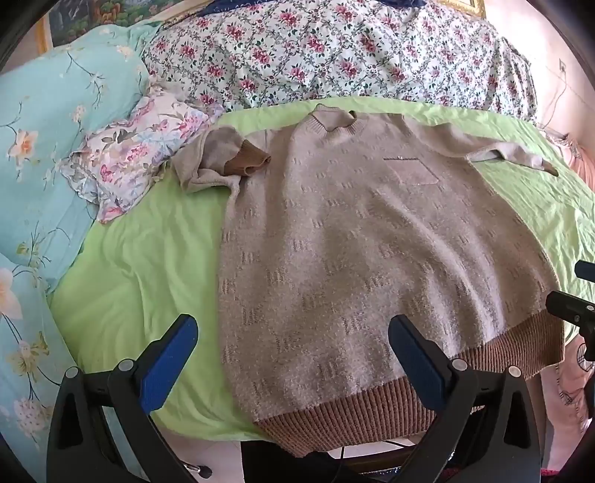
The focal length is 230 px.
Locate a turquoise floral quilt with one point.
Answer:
(56,112)

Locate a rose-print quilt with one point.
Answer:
[316, 48]

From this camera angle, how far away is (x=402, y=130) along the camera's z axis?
1.386 feet

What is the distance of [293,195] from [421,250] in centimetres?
19.0

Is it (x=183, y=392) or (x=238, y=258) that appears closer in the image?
(x=183, y=392)

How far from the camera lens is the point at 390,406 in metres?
0.16

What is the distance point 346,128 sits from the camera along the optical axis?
17.17 inches

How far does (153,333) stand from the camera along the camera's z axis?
22.8 cm

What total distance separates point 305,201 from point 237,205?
105mm

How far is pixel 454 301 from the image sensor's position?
189 millimetres

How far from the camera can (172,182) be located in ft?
1.43

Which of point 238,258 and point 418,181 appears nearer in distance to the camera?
point 238,258

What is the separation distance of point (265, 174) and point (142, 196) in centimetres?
29.8

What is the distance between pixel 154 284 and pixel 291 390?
0.743ft

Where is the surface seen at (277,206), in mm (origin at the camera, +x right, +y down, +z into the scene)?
(-22, -61, 320)

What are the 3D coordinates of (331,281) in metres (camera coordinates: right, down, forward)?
(0.040, 0.032, 0.235)

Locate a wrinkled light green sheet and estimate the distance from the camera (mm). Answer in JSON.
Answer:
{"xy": [141, 260], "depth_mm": 304}

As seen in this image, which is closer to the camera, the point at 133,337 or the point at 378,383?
the point at 378,383

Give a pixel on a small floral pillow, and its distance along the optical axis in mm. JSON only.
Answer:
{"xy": [138, 152], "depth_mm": 407}

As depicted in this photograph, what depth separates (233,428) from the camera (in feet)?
0.57

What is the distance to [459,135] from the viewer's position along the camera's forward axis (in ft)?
1.27
